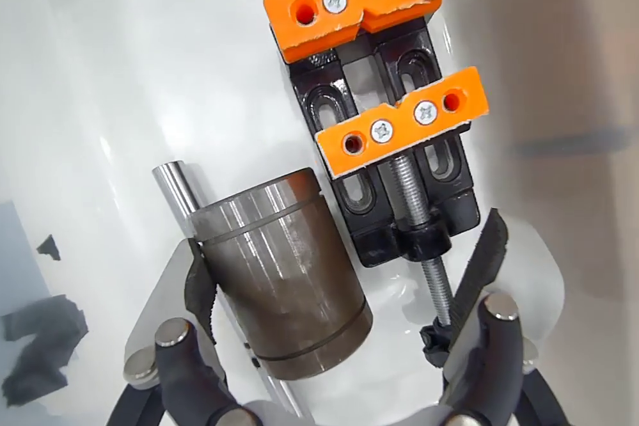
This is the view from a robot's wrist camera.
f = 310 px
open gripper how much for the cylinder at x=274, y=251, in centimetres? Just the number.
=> 4.9
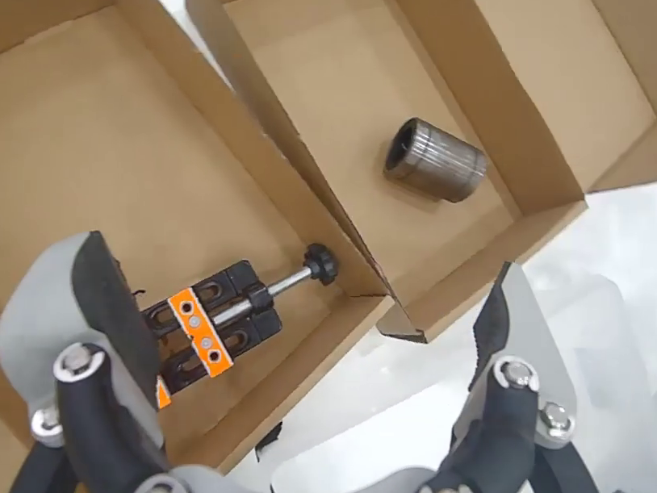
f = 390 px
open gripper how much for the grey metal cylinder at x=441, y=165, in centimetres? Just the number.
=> 5.1
